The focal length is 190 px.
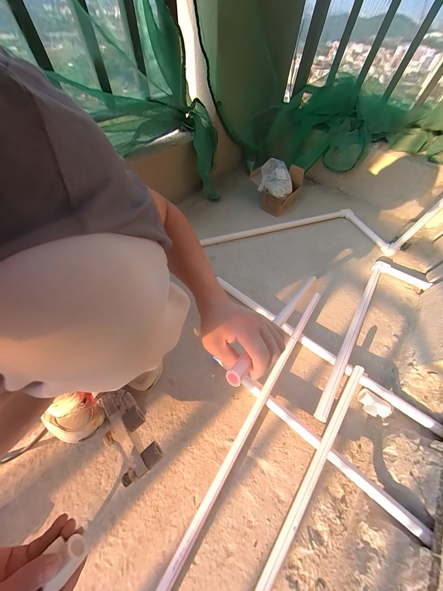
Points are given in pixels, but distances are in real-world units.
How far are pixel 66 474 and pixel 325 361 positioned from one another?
0.668 metres

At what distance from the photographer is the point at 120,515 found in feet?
1.222

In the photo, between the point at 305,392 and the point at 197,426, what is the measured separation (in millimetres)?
291

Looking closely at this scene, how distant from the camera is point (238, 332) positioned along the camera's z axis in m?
0.238

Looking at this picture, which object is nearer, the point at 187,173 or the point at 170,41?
the point at 170,41

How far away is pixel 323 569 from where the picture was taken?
35.7cm

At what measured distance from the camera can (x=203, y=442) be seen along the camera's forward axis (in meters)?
0.440

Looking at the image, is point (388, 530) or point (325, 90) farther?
point (325, 90)

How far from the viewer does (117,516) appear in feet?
1.218

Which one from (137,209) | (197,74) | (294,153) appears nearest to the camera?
(137,209)

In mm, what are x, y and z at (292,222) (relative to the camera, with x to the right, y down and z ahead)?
(316, -325, 851)

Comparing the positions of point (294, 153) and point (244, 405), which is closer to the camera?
point (244, 405)

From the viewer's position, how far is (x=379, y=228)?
101.4 centimetres

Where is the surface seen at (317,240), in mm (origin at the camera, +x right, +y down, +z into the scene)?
(420, -240, 829)

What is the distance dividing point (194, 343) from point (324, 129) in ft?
3.747

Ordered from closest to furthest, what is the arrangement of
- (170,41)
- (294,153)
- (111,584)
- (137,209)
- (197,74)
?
1. (137,209)
2. (111,584)
3. (170,41)
4. (197,74)
5. (294,153)

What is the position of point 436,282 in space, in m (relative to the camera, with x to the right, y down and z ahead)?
(0.750, -0.047, 0.663)

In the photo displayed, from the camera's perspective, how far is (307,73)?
88.2cm

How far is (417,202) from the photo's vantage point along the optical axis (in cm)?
87.6

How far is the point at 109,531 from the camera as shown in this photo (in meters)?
0.360

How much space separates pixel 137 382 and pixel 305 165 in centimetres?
125.8

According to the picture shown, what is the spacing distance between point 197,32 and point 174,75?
0.507 feet

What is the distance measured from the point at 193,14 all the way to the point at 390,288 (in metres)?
1.166
